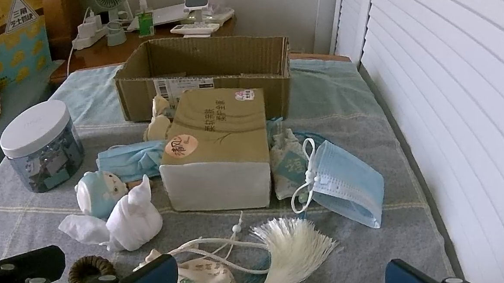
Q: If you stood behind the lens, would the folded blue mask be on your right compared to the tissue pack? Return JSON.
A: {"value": "yes"}
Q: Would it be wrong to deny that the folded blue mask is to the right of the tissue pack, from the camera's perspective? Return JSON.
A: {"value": "yes"}
